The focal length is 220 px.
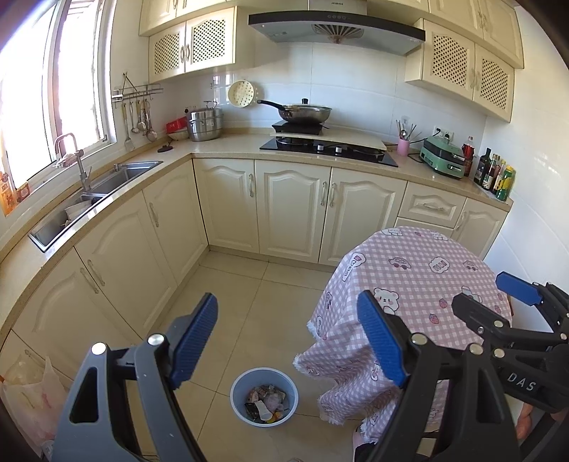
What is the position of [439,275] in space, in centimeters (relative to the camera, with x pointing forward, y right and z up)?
(51.3, 44.2, -10.9)

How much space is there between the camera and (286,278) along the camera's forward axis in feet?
4.693

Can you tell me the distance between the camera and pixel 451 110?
1.039 m

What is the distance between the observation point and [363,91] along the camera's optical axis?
1.178 metres

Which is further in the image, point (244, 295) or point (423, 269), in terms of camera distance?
point (244, 295)

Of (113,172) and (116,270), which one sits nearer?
(116,270)

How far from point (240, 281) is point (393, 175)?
111.7cm

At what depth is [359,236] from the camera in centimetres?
123.2

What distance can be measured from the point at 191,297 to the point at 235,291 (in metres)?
0.294

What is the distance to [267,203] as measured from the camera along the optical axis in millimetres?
1247

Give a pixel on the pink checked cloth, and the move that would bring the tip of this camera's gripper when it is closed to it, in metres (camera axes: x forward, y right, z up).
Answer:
[341,359], offset (0.354, 0.142, -0.276)

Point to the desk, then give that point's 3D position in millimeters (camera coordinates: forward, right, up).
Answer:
(420, 281), at (502, 359, -117)

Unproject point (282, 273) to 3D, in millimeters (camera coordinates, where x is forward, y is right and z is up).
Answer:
(1469, -25, -239)

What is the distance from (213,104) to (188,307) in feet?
4.485

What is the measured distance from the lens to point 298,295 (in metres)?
1.321

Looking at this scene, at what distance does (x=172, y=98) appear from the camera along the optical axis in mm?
1392

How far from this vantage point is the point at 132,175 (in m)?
1.066

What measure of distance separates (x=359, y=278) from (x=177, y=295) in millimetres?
1174

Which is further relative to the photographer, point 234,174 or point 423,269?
point 234,174
